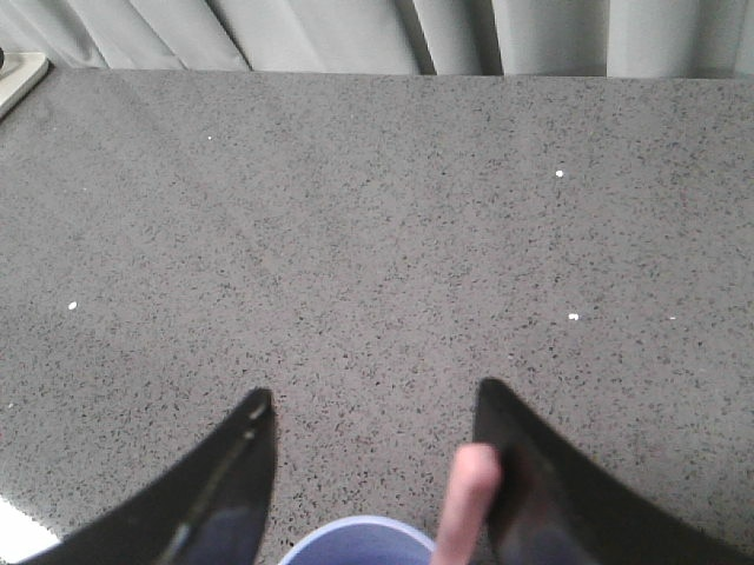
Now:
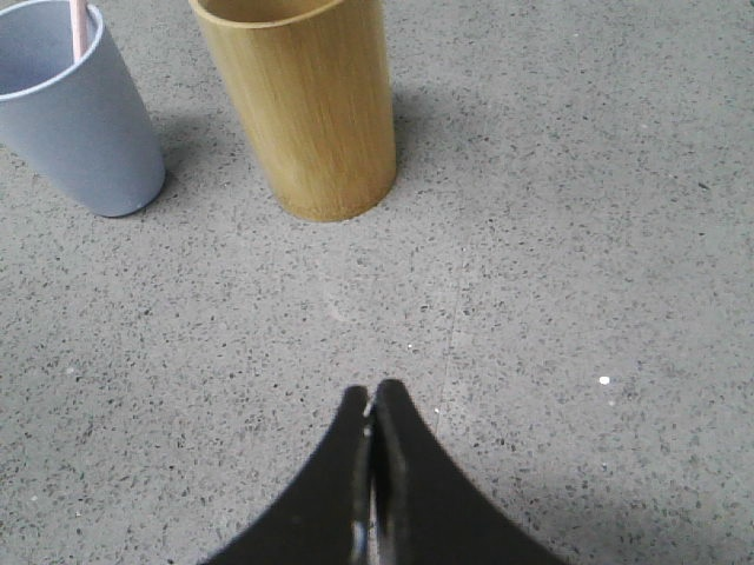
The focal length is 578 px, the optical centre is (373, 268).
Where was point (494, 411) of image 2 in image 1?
out of view
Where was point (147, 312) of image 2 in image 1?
out of view
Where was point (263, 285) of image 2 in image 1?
out of view
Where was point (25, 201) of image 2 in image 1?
out of view
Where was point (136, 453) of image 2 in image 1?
out of view
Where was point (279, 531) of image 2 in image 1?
on the gripper
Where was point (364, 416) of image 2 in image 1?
on the gripper
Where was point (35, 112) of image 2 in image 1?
out of view
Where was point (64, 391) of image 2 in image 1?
out of view
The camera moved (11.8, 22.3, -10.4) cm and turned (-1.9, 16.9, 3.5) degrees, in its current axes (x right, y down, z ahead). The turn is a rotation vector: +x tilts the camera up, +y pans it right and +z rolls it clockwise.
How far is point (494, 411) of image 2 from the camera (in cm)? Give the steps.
In image 1: out of view, so can't triangulate
Estimated depth ≈ 26.7 cm
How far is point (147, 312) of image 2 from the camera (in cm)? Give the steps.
In image 1: out of view, so can't triangulate
Estimated depth ≈ 31.6 cm
